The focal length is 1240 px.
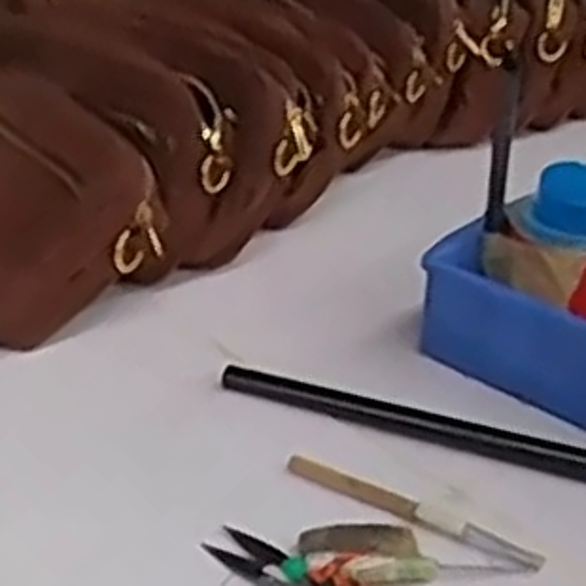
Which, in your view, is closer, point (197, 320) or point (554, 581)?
point (554, 581)

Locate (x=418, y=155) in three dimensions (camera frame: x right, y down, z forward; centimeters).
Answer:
(9.5, -10.3, 94.4)

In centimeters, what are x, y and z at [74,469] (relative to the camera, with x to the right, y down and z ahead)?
(-10.0, 8.1, 57.1)

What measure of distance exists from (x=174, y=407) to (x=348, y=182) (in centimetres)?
33.3

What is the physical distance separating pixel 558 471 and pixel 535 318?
8.4cm

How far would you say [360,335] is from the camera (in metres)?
0.728

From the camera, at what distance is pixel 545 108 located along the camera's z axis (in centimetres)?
103.9

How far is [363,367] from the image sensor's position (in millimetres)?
715

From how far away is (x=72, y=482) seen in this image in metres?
0.563

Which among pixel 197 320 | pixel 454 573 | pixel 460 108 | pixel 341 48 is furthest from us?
pixel 460 108

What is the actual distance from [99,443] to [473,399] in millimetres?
216

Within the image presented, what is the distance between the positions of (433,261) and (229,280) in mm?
128

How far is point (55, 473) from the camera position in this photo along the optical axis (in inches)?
22.25

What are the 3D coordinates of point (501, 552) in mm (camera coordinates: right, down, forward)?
(95, 119, 559)

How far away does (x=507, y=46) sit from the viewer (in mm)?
966

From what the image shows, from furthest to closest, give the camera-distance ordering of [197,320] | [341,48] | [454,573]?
[341,48] > [197,320] > [454,573]

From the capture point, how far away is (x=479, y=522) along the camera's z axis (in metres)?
0.575

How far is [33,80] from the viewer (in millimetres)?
727

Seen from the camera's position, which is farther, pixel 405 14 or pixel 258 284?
pixel 405 14

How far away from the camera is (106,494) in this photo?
56.1cm

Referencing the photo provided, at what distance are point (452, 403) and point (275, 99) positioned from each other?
218 millimetres

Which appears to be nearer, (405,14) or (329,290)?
(329,290)

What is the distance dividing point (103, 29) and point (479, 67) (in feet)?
1.019
